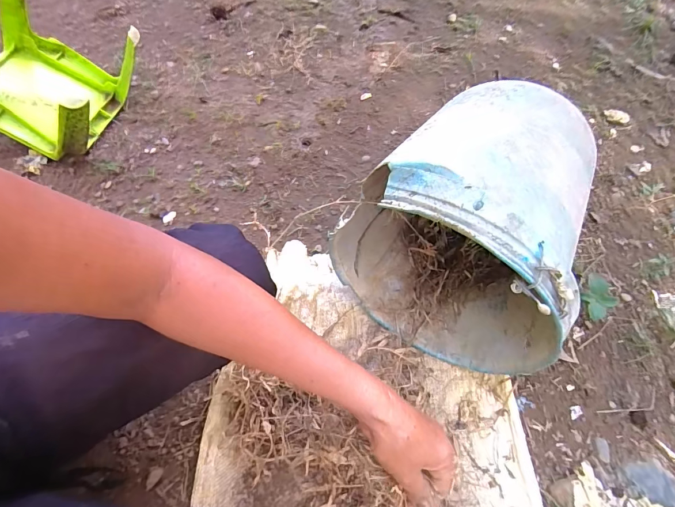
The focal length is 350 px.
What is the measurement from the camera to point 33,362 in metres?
0.300

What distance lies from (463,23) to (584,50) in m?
0.324

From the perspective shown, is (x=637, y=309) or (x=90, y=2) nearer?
(x=637, y=309)

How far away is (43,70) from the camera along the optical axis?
29.83 inches

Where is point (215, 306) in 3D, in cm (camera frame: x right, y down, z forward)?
(-9.1, 3.9, 25.6)

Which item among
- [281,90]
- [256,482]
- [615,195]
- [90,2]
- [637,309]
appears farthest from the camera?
[90,2]

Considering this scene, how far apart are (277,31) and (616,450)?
3.707ft

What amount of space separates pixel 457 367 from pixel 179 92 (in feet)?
2.838

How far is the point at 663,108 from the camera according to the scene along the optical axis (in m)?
0.808

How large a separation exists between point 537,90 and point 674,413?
51.0cm

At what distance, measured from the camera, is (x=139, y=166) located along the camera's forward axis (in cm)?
74.3

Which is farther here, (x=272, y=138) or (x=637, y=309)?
(x=272, y=138)

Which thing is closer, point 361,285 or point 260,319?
point 260,319

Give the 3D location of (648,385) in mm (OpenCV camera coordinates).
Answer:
(473, 201, 525)

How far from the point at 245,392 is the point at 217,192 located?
0.412m

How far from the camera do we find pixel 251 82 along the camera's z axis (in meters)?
0.846

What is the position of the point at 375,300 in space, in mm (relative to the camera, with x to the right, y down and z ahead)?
(63, 77, 564)

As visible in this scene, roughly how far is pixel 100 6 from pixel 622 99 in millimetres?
1446

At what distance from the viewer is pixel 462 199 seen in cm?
33.3

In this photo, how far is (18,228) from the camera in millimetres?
149

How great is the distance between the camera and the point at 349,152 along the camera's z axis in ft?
2.468

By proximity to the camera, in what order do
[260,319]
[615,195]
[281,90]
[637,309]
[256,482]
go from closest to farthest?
[260,319] → [256,482] → [637,309] → [615,195] → [281,90]

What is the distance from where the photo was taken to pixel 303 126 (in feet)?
2.605
